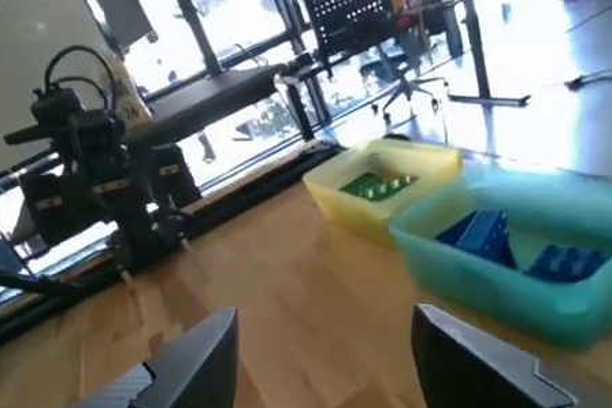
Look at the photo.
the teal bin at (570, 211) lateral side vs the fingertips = right
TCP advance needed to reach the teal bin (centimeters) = 27.4
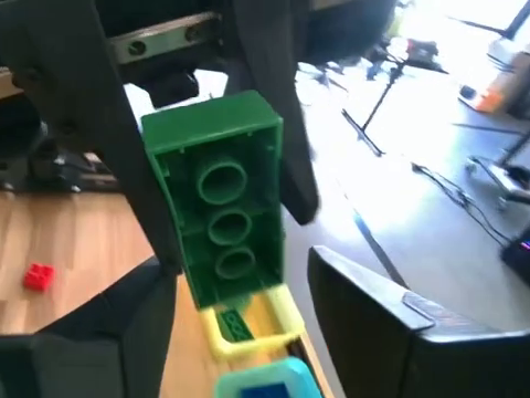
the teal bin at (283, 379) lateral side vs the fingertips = right
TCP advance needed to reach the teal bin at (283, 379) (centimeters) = 26.2
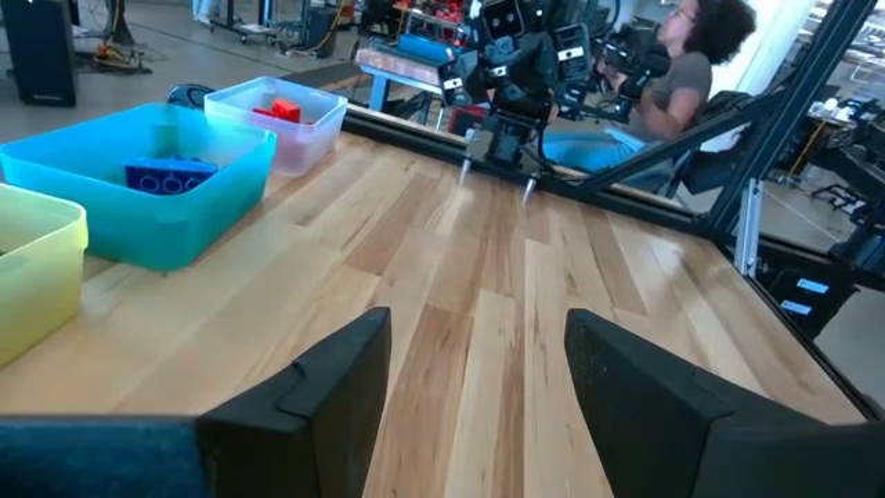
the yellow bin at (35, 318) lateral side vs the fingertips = left
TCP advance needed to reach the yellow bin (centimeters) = 11.7
